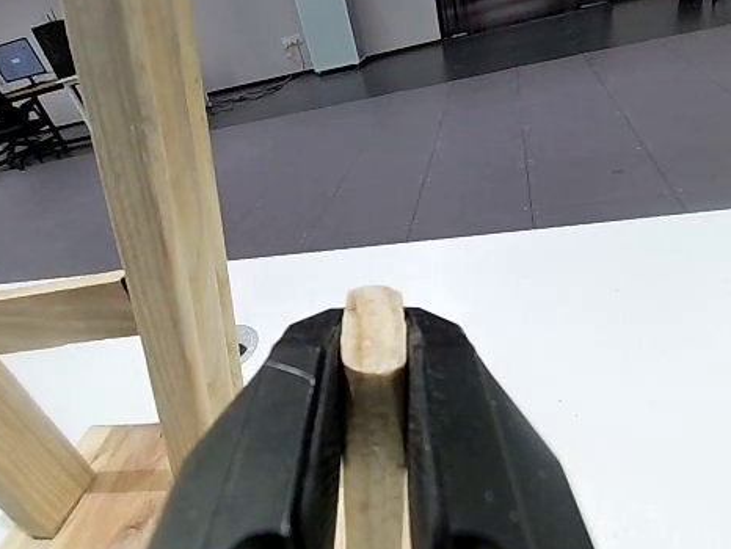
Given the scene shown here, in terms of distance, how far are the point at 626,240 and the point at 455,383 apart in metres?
0.334

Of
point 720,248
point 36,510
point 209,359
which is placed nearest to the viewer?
point 209,359

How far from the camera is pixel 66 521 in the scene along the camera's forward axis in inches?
9.48

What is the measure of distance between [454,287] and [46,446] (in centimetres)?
26.4

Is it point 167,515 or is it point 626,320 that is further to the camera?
point 626,320

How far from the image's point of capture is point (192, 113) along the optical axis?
14.1 centimetres

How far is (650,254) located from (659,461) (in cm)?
16.7

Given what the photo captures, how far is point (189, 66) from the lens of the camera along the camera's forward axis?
136mm

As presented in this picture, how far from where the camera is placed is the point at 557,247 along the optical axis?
0.365 metres

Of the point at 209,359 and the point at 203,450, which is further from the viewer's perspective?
the point at 209,359

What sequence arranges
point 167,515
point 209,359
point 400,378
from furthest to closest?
point 209,359 > point 400,378 > point 167,515

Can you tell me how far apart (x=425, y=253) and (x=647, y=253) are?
0.164 m

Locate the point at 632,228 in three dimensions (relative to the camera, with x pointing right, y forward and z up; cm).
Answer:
(20.3, 35.8, 3.5)

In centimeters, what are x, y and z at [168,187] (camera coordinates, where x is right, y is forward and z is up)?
(-5.5, 13.5, 2.4)

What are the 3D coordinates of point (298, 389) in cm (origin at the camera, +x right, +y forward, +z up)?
(-1.0, 7.0, -1.7)

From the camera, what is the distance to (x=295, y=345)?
80mm

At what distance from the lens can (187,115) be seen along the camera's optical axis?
0.454 feet

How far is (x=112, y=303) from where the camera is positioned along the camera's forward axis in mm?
169

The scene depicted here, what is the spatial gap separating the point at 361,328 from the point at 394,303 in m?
0.011

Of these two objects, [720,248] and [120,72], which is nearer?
[120,72]

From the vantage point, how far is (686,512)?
188mm

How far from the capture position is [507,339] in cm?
29.5

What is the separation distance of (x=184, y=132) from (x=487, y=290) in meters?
0.251
